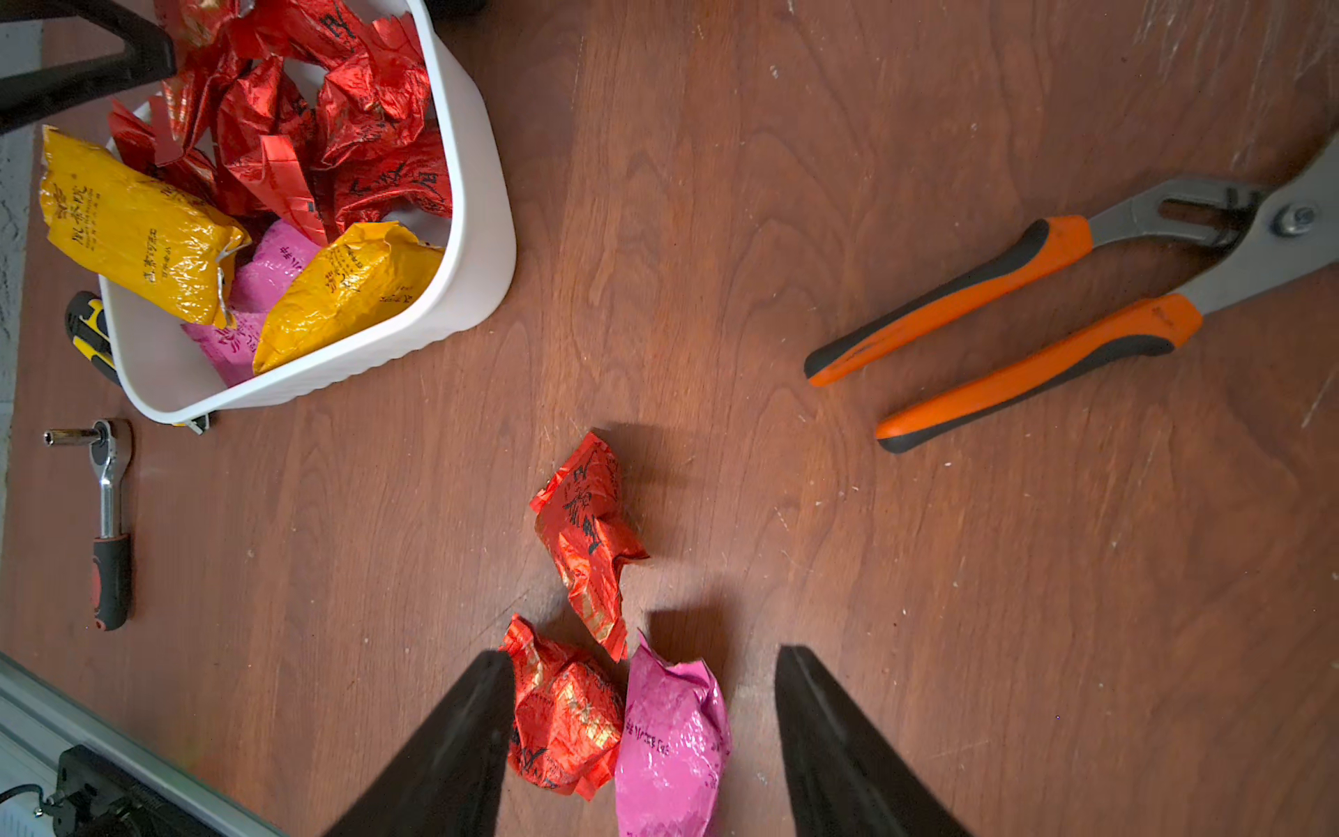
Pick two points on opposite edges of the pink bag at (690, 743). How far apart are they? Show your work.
Real size ~ 4.8 cm
Edges: (623, 734), (730, 749)
Apparent size = sqrt((730 - 623)**2 + (749 - 734)**2) = 108 px
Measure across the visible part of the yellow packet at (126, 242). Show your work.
Real size ~ 5.6 cm
Edges: (108, 278), (159, 181)
Apparent size = sqrt((159 - 108)**2 + (278 - 181)**2) = 110 px
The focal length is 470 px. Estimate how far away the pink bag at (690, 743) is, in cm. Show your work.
Distance from the camera = focal length * real size / apparent size = 470 * 4.8 / 108 = 20.9 cm
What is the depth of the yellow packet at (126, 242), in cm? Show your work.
Distance from the camera = focal length * real size / apparent size = 470 * 5.6 / 110 = 23.9 cm
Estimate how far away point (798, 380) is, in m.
0.218
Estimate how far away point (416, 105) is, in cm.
22.2
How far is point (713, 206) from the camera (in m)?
0.229
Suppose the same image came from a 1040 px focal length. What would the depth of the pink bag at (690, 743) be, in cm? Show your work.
Distance from the camera = focal length * real size / apparent size = 1040 * 4.8 / 108 = 46.2 cm
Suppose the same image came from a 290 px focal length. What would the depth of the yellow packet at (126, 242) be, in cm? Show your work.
Distance from the camera = focal length * real size / apparent size = 290 * 5.6 / 110 = 14.8 cm
